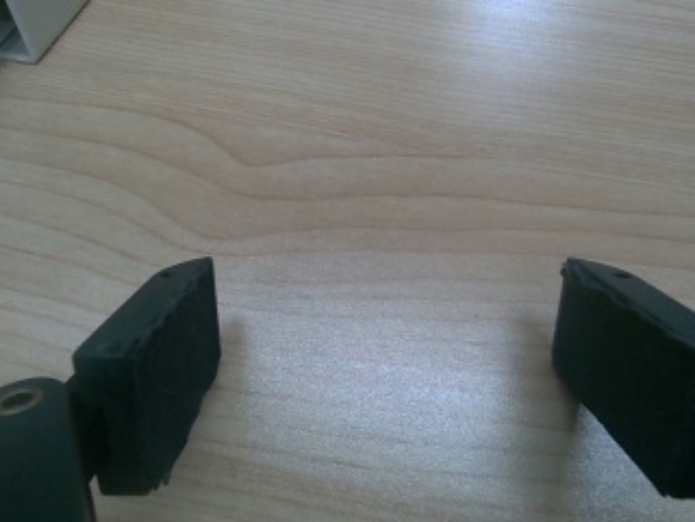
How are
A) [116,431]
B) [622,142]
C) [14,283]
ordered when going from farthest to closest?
[622,142]
[14,283]
[116,431]

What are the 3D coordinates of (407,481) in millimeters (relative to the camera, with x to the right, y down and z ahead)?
(12, 45, 95)

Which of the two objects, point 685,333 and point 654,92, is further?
point 654,92

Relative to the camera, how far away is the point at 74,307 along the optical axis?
112 millimetres

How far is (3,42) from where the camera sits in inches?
5.88

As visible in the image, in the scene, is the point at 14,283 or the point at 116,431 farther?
the point at 14,283

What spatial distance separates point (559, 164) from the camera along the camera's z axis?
13.3 cm

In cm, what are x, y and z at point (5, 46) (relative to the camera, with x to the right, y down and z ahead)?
(-11.0, -6.9, 15.0)

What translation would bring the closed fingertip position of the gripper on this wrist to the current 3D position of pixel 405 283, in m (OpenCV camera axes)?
(0.005, -0.001, 0.003)

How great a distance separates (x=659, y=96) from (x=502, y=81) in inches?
1.91

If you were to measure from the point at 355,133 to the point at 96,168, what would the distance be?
0.242 feet

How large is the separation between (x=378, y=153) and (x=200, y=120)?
5.4 centimetres

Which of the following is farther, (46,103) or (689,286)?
(46,103)

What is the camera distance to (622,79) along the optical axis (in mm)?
150

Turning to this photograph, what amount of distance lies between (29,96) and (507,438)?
0.17 meters

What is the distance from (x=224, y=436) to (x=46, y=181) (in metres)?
0.09

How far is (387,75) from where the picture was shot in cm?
15.0

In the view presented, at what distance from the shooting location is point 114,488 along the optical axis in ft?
0.22

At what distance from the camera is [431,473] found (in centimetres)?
9.6

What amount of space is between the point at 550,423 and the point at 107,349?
88 millimetres

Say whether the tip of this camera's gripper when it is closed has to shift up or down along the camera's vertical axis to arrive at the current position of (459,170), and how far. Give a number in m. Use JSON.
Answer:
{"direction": "up", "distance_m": 0.032}

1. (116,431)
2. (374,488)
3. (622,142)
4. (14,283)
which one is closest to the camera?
(116,431)

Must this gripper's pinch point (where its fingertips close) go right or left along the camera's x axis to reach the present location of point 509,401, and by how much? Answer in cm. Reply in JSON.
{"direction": "right", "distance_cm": 2.7}

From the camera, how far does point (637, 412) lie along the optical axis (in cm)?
7.1

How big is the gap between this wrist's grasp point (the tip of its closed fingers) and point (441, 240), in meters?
0.02

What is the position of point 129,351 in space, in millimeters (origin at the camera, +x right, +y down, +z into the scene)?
(-29, 12, 62)

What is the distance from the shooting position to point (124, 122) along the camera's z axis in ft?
0.46
